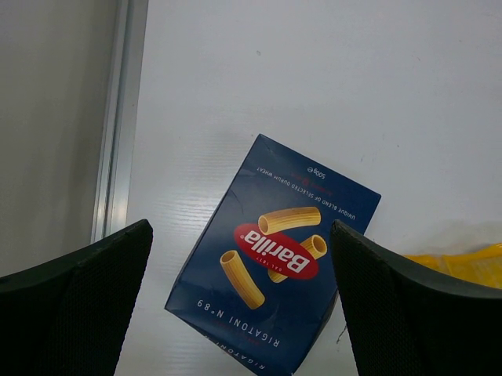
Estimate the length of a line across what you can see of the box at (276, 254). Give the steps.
Actual span ≈ 19.9 cm
Endpoints: (223, 349), (325, 167)
Span in the image = √((325 - 223)² + (349 - 167)²) = 209 px
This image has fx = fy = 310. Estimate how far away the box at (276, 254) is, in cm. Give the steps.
Depth = focal length × actual span / span in the image = 310 × 19.9 / 209 = 29.5 cm
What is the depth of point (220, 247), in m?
0.292
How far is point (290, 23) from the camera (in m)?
0.411
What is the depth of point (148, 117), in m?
0.388
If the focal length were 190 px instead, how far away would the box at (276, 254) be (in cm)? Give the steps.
Depth = focal length × actual span / span in the image = 190 × 19.9 / 209 = 18.1 cm
